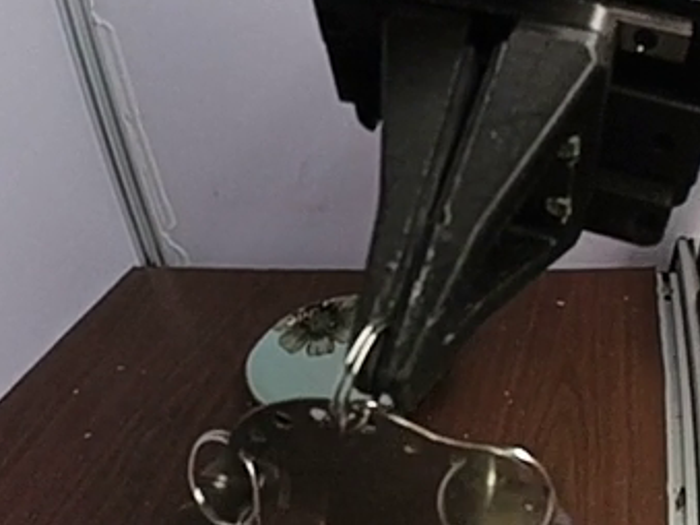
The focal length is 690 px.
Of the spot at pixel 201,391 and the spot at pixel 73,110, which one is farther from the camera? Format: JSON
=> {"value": "spot at pixel 73,110"}
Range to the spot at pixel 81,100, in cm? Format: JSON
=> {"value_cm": 88.2}
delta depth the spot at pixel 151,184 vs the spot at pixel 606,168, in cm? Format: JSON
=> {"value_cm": 79.9}
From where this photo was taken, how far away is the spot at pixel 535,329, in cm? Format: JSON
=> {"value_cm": 68.2}
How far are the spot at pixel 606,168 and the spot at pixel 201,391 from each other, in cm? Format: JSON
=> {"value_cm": 59.4}
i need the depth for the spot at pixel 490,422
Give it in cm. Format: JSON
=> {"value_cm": 58.3}
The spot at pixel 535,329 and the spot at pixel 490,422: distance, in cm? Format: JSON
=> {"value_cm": 13.8}
